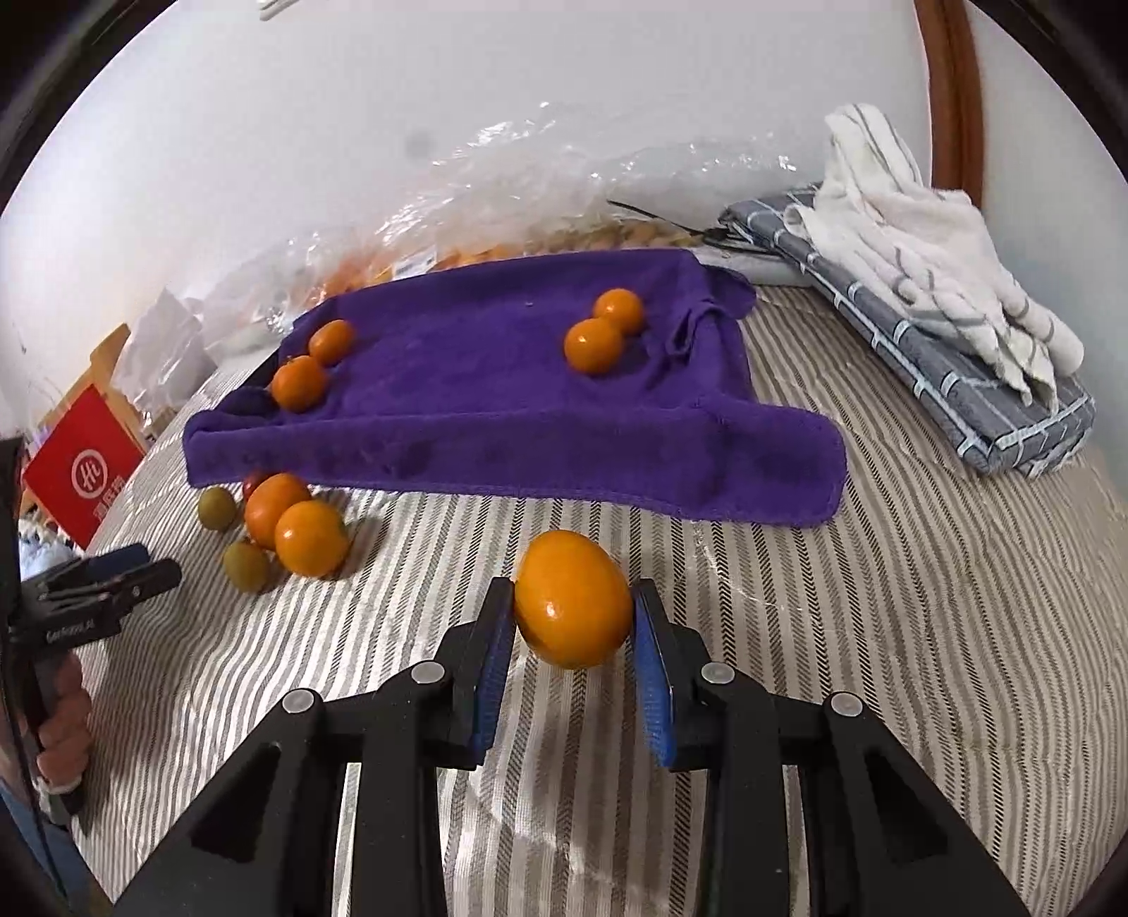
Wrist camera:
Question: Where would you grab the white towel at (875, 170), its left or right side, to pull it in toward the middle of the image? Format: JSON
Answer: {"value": "left"}

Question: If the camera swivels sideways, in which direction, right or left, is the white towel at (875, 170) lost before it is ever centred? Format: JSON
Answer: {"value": "left"}

